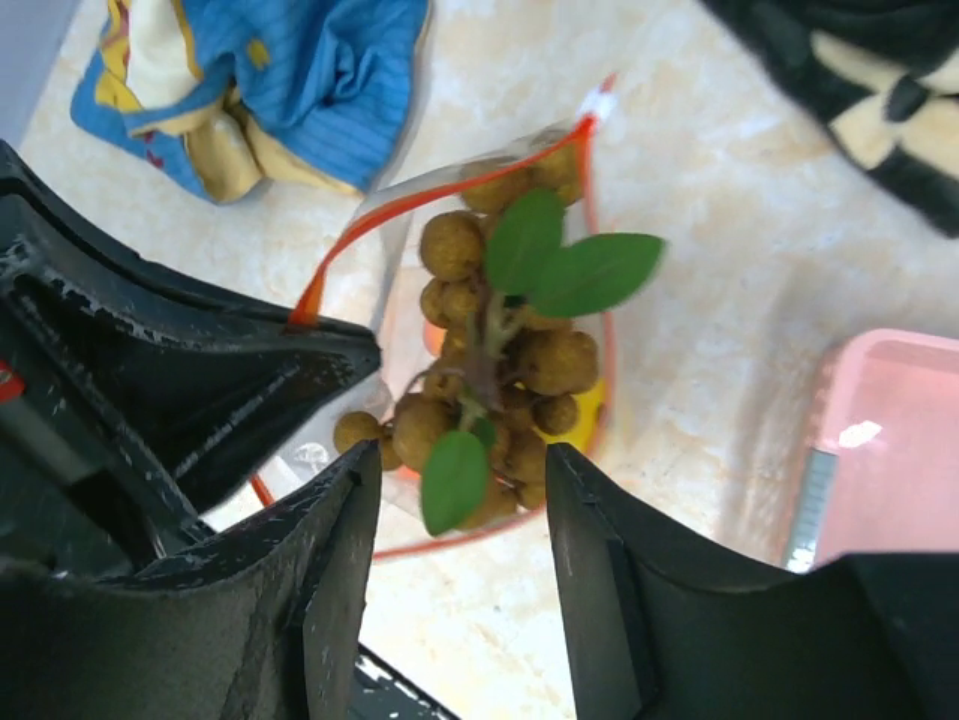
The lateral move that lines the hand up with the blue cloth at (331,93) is 3.9 inches left.
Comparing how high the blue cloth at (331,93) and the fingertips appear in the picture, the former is higher.
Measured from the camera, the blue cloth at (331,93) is 16.3 inches away.
